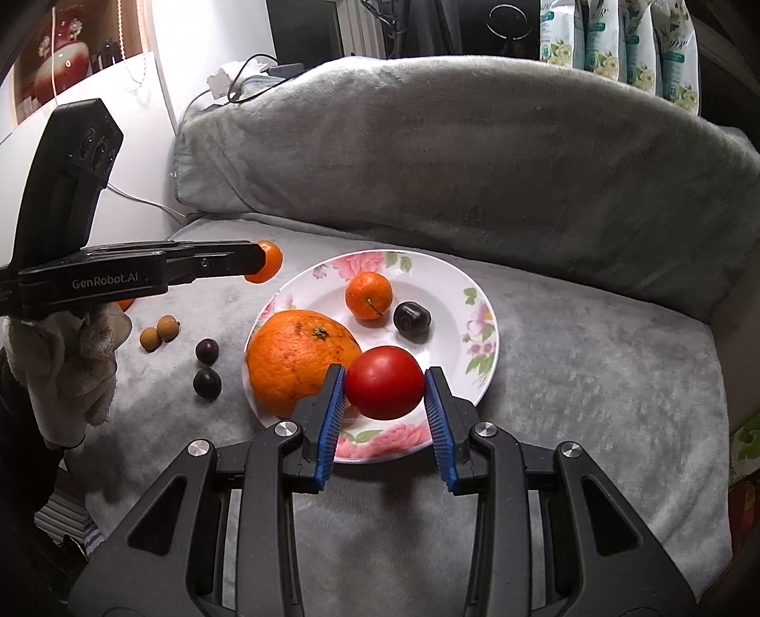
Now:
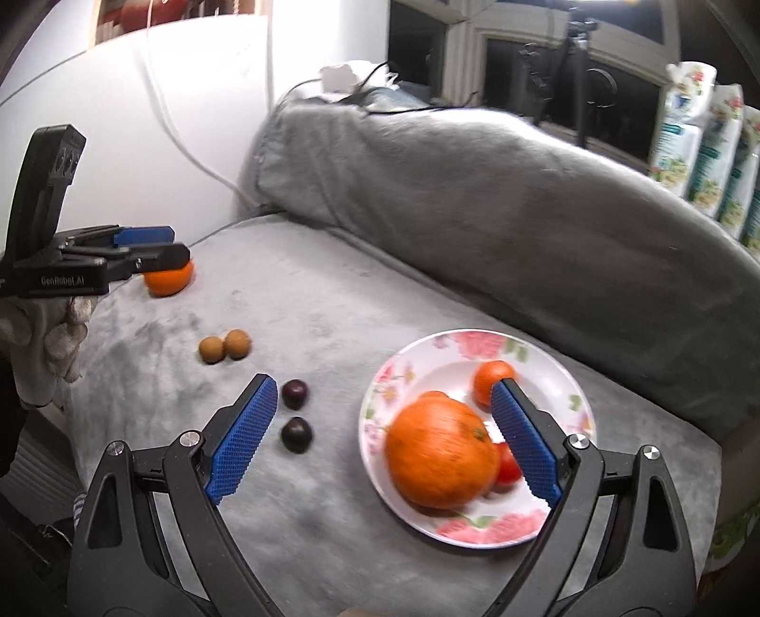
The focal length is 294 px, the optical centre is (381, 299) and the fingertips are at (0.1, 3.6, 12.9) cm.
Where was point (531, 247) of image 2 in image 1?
[391, 162]
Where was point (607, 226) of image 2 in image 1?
[458, 113]
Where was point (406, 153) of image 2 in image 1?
[271, 124]
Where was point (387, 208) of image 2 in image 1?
[274, 177]
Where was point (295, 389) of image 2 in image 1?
[205, 346]
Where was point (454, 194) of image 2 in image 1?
[315, 142]
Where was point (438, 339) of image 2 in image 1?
[316, 270]
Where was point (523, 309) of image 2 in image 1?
[411, 226]
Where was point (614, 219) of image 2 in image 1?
[463, 104]
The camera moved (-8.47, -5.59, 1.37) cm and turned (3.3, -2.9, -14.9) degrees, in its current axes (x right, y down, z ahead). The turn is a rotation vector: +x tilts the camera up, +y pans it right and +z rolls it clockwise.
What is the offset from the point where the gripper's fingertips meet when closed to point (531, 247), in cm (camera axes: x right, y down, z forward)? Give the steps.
In image 1: (391, 162)
Lens distortion: too large to triangulate
Depth by eye ≈ 24.3 cm
Right of the camera ≈ 13.8 cm
Down from the camera ≈ -4.8 cm
Offset = (right, down, depth) − fingertips = (13.8, -4.8, 24.3) − (0.1, 3.6, 12.9) = (13.7, -8.4, 11.4) cm
Would closing now pinch that exact spot? no
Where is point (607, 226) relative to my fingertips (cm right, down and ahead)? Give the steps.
In image 1: (458, 113)
Lens distortion: too large to triangulate
Depth by eye ≈ 18.8 cm
Right of the camera ≈ 19.1 cm
Down from the camera ≈ -6.2 cm
Offset = (right, down, depth) − fingertips = (19.1, -6.2, 18.8) − (0.1, 3.6, 12.9) = (19.0, -9.8, 5.9) cm
Would closing now pinch that exact spot? no
